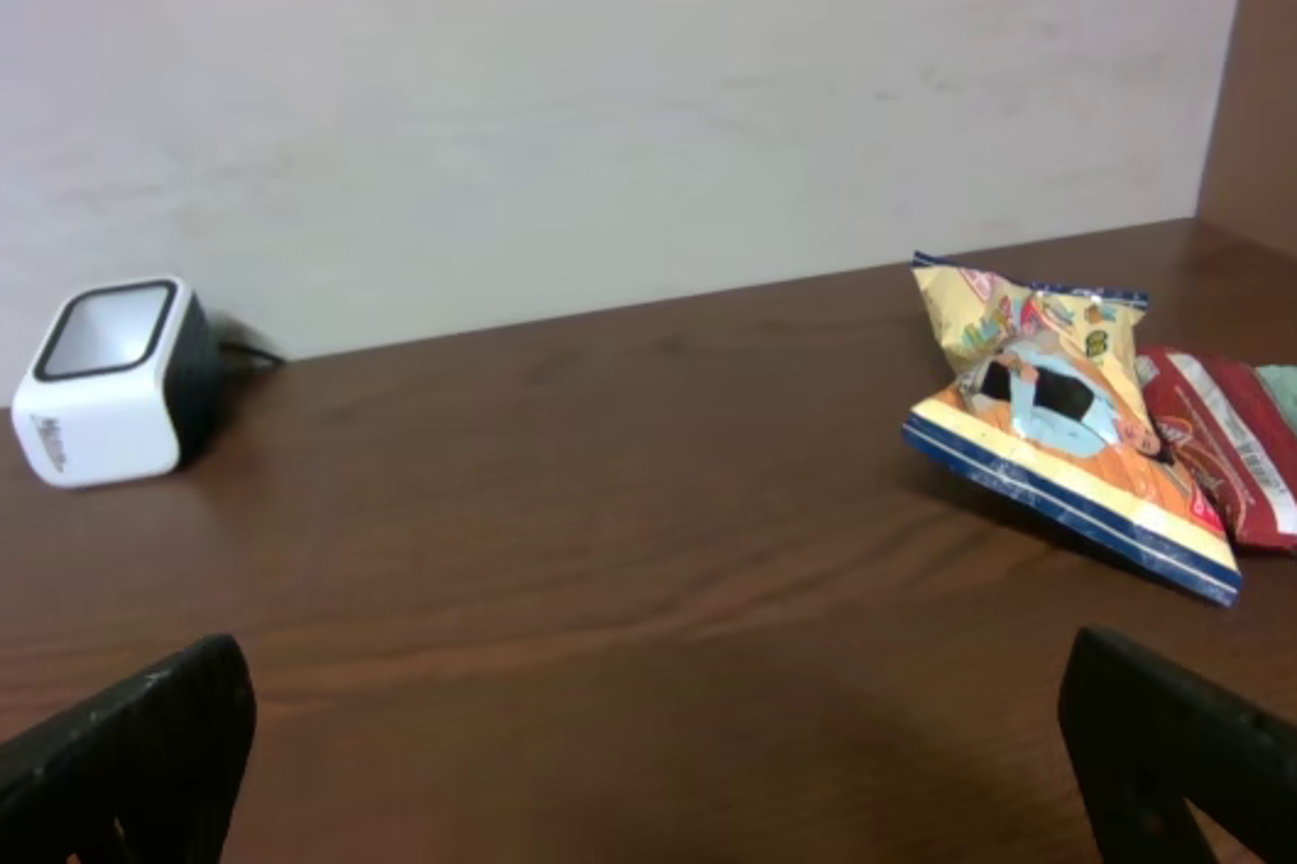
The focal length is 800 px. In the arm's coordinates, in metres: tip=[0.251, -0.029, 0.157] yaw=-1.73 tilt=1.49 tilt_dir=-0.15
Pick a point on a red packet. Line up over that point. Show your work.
Red packet: pixel (1234, 449)
Where the gripper would land: below the picture
Offset right in the picture: about 0.242 m
Offset up in the picture: about 0.236 m
Picture right, in the arm's axes = (cos(yaw), sin(yaw)) = (cos(-1.73), sin(-1.73)) = (-0.159, -0.987)
Picture up, in the arm's axes = (-sin(yaw), cos(yaw)) = (0.987, -0.159)
Move = offset right * picture right + offset up * picture up = 0.242 * (-0.159, -0.987) + 0.236 * (0.987, -0.159) = (0.194, -0.276) m
Target = tip + move = (0.251, -0.029) + (0.194, -0.276) = (0.445, -0.305) m
Distance to move = sqrt(0.194^2 + (-0.276)^2) = 0.337 m
Lined up already (within 0.02 m)? 0.337 >= 0.02, so no
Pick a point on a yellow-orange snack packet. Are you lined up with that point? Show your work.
Yellow-orange snack packet: pixel (1055, 412)
Where the gripper would land: below the picture
Offset right in the picture: about 0.158 m
Offset up in the picture: about 0.230 m
Picture right, in the arm's axes = (cos(yaw), sin(yaw)) = (cos(-1.73), sin(-1.73)) = (-0.159, -0.987)
Picture up, in the arm's axes = (-sin(yaw), cos(yaw)) = (0.987, -0.159)
Move = offset right * picture right + offset up * picture up = 0.158 * (-0.159, -0.987) + 0.230 * (0.987, -0.159) = (0.202, -0.193) m
Target = tip + move = (0.251, -0.029) + (0.202, -0.193) = (0.453, -0.222) m
Distance to move = sqrt(0.202^2 + (-0.193)^2) = 0.279 m
Lined up (within 0.02 m)? 0.279 >= 0.02, so no
